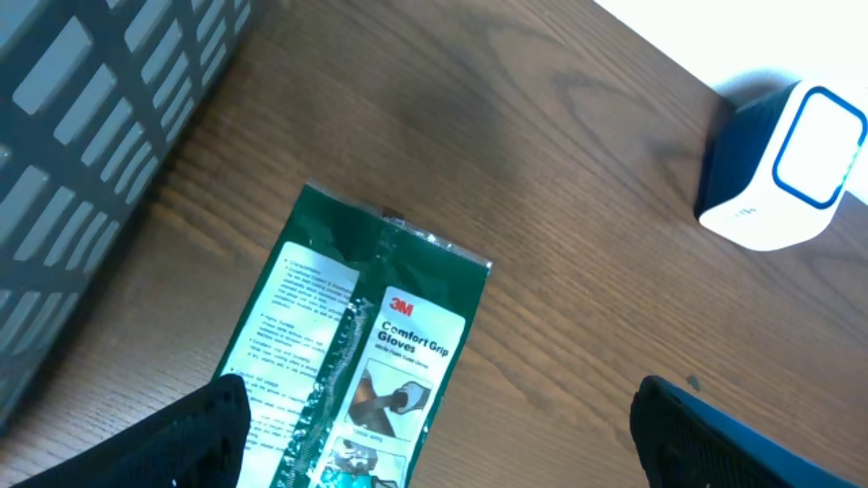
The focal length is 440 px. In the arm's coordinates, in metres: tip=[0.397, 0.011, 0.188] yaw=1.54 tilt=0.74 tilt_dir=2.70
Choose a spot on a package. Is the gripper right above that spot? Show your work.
Package: at (347, 340)
Spot straight below the gripper: (331, 359)
Gap right in the image ≈ 0.009 m
Gap up in the image ≈ 0.010 m
Image right, in the arm's axes = (cos(yaw), sin(yaw)) = (cos(1.54), sin(1.54)) = (0.031, 1.000)
Image up, in the arm's axes = (-sin(yaw), cos(yaw)) = (-1.000, 0.031)
Move = gap right × image right + gap up × image up = 0.009 × (0.031, 1.000) + 0.010 × (-1.000, 0.031) = (-0.010, 0.009) m
Target = tip + move = (0.397, 0.011) + (-0.010, 0.009) = (0.387, 0.020) m
Distance to move = √((-0.010)² + 0.009²) = 0.013 m
Lined up (within 0.02 m)? 0.013 < 0.02, so yes
